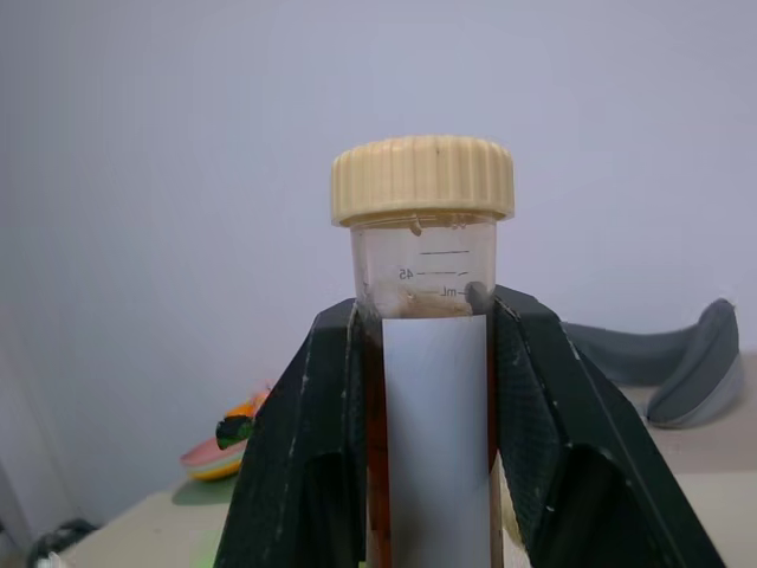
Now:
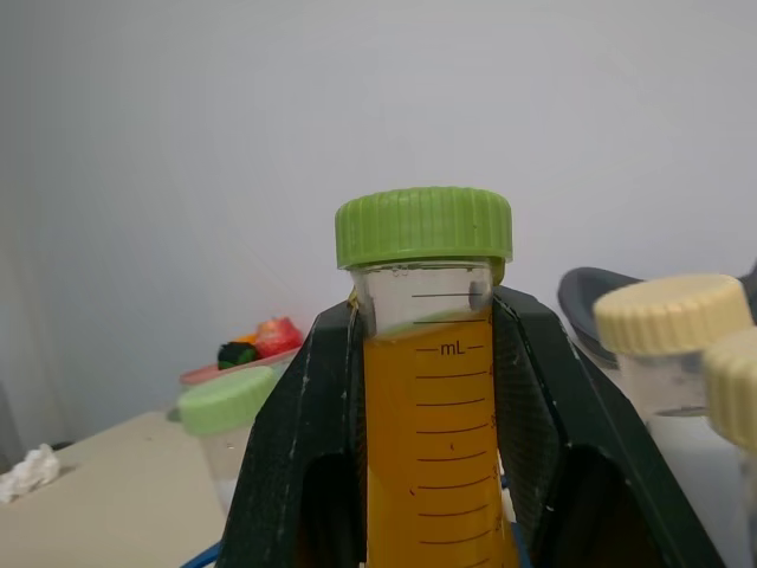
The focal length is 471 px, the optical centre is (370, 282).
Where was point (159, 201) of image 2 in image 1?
[143, 282]
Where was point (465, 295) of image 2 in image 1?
moved
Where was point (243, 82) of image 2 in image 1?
[211, 164]
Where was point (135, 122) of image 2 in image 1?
[112, 208]
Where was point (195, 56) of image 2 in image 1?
[163, 143]
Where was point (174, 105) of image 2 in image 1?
[148, 191]
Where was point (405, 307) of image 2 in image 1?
moved
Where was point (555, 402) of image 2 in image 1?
on the gripper
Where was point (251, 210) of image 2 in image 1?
[233, 284]
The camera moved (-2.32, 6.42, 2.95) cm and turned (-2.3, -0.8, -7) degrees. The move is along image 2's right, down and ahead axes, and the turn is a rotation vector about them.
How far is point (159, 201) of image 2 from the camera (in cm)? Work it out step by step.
Same point in image 1: (143, 282)
Lens distortion: small
With the camera's turn undone = (143, 282) rotated by (2.3, 0.8, 7) degrees = (153, 236)
Disparity in y = 236 − 201 = 35 px
Pixels from centre = 236 − 282 = -46 px
Depth = (focal length × move down − pixels from centre × move ahead) ÷ disparity = (471 × 6.42 − (-46) × 2.95) ÷ 35 = (3023.82 − (-135.7)) ÷ 35 = 3159.52 ÷ 35 = 90.3 cm
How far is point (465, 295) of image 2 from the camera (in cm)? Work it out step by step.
Same point in image 1: it moved, so can't triangulate
Depth by eye ≈ 8.1 cm
